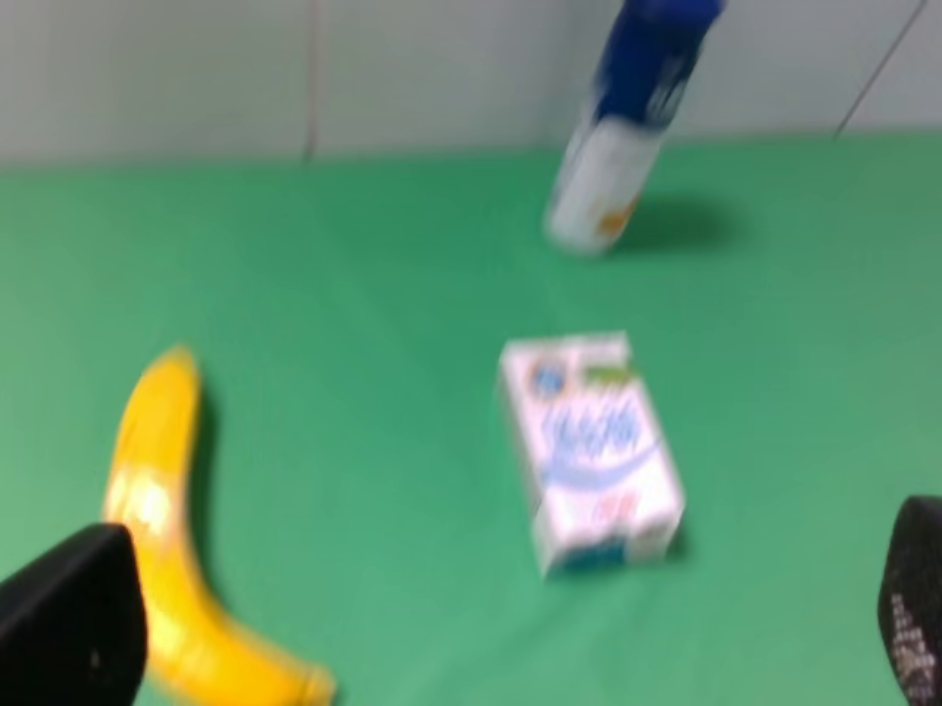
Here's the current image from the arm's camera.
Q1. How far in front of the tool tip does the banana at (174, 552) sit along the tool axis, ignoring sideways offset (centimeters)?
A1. 19.1 cm along the approach axis.

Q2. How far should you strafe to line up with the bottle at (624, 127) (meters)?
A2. Around 0.072 m right.

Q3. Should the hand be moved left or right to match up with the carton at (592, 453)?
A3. right

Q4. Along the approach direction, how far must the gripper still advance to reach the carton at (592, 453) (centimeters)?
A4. Around 24.4 cm forward.

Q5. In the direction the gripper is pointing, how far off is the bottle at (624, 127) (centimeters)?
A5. 35.3 cm.

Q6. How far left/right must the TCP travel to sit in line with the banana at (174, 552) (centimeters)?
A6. It's 12.0 cm left.

